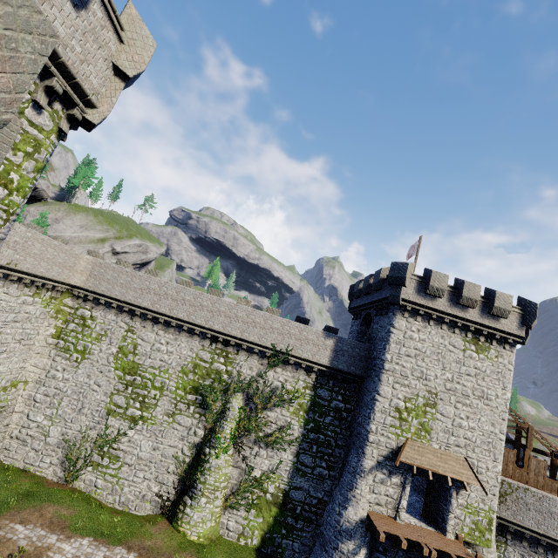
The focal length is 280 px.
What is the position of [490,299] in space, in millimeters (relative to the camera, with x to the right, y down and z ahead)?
(16104, 1561, 21250)

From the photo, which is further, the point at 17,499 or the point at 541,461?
the point at 541,461

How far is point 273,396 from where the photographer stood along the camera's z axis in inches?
874

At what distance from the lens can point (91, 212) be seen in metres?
59.6

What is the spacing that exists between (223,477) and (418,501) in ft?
51.5

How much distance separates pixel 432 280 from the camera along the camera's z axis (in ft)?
68.2

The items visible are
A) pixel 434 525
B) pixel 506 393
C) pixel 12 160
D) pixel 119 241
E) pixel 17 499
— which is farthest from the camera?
pixel 119 241

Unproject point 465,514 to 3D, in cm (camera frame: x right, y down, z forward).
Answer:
(1247, 1580, 1869)

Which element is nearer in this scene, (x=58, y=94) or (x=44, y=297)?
(x=58, y=94)

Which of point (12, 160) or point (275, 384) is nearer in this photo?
point (12, 160)

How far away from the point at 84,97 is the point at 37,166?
2.55m

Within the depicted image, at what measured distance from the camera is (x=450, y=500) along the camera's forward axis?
1867 centimetres

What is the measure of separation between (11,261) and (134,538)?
18529 millimetres

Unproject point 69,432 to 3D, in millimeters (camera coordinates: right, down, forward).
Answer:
(-15571, 11428, 20719)

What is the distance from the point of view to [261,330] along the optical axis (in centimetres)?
2266

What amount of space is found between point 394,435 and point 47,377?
85.4 feet

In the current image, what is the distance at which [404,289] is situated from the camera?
69.0 feet

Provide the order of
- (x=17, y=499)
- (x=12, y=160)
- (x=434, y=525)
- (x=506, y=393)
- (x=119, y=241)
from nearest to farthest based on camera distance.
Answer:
(x=12, y=160) < (x=17, y=499) < (x=434, y=525) < (x=506, y=393) < (x=119, y=241)

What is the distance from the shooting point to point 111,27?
8.65m

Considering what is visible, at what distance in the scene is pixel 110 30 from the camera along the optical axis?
8.66 metres

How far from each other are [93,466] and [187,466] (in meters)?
6.74

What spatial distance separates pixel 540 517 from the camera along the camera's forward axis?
2011 centimetres

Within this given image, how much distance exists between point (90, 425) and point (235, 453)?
36.4ft
